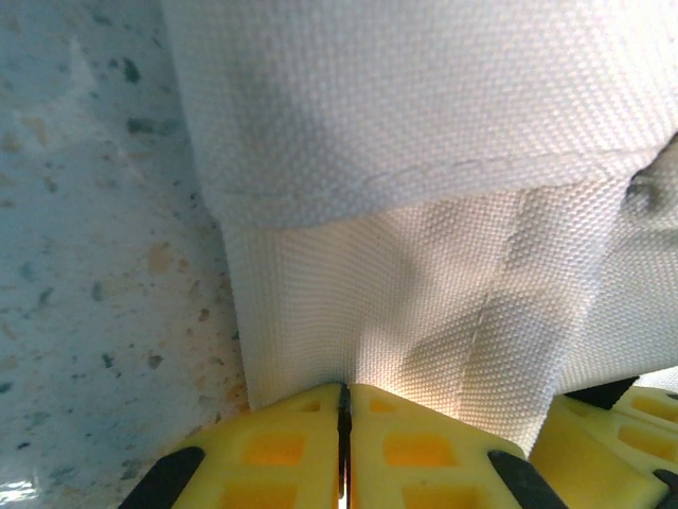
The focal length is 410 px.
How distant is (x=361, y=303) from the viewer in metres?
0.073

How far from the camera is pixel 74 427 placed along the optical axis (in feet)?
0.186

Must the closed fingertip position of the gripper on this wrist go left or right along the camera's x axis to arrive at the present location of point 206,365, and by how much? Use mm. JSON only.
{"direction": "left", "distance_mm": 23}

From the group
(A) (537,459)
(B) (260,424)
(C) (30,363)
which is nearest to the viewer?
(C) (30,363)

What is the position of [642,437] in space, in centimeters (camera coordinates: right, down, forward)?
(6.7, 4.1, 9.1)

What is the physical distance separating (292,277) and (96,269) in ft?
0.081

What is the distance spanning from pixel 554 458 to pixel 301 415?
6.1 centimetres

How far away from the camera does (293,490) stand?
5.5cm

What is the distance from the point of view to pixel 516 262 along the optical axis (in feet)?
0.239

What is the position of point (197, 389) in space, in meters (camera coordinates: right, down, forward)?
(-0.024, 0.023, 0.068)

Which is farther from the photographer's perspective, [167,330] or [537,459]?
[537,459]

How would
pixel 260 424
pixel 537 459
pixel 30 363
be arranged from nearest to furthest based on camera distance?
pixel 30 363
pixel 260 424
pixel 537 459

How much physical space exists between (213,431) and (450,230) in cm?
5.2

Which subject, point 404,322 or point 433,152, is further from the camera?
point 404,322

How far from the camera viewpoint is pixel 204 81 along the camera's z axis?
0.043 m

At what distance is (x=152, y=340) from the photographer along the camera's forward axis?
5.9 centimetres

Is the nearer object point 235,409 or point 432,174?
point 432,174

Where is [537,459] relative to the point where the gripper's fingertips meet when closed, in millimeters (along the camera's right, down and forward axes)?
(45, 14, 2)

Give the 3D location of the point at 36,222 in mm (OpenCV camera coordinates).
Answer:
(-33, -3, 44)

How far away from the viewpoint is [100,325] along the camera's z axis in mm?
53

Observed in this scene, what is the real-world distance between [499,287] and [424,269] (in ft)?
0.052

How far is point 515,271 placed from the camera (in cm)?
7.4

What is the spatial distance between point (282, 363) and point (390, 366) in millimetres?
26

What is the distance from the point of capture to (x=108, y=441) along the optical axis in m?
0.061

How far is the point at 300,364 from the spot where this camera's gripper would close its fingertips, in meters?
0.026

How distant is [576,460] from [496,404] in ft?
0.085
